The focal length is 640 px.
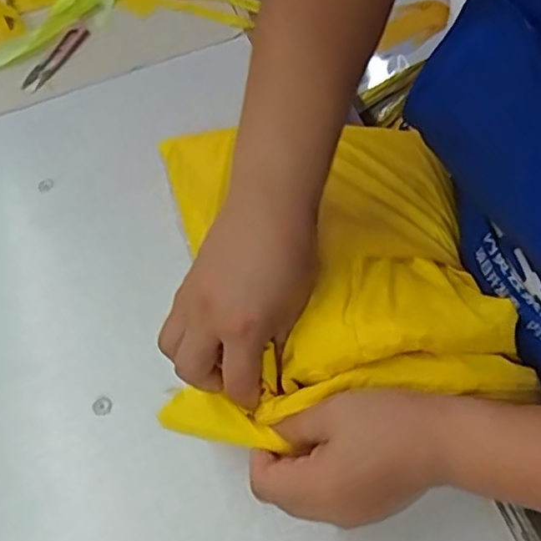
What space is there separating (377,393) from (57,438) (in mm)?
271

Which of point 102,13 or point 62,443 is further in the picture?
point 102,13

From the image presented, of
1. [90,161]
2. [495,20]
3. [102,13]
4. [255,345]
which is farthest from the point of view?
[102,13]

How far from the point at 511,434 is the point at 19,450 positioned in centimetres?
36.5

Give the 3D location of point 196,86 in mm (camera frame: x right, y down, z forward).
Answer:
(-77, -193, 681)

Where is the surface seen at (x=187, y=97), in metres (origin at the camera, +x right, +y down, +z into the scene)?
(-0.086, -0.180, 0.675)

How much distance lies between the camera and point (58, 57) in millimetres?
730

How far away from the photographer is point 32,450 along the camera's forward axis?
1.621 feet

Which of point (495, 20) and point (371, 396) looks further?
point (371, 396)

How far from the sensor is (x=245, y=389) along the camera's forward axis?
14.91 inches

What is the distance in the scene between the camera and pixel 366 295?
1.270 ft

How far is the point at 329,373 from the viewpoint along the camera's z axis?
0.380m

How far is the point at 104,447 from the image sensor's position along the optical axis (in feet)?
1.603

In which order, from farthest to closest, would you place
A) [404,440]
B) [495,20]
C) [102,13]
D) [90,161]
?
[102,13]
[90,161]
[404,440]
[495,20]

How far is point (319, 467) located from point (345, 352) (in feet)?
0.221

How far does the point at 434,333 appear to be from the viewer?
36.7 centimetres

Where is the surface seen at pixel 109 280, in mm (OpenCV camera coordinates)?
(-143, 9, 575)

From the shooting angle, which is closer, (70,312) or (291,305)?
(291,305)

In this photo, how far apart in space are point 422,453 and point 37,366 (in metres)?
0.342

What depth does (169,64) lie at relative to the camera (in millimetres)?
703

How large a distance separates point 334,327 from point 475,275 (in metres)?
0.108

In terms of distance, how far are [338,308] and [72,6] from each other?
56.8cm

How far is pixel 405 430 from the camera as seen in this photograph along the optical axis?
1.100ft
